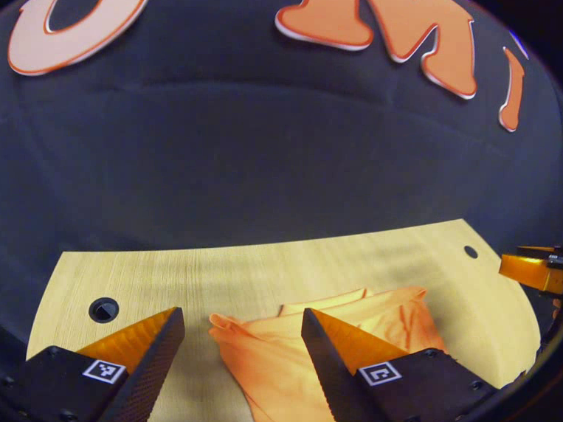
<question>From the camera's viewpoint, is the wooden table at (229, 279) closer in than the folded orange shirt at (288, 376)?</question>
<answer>no</answer>
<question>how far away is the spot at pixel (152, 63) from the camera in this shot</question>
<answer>around 14.4 centimeters</answer>
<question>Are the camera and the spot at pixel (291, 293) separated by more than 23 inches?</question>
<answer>no</answer>
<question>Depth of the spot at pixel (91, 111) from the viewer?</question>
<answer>around 15.2 centimeters</answer>
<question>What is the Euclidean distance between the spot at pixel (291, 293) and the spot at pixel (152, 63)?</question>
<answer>around 34.1 centimeters</answer>
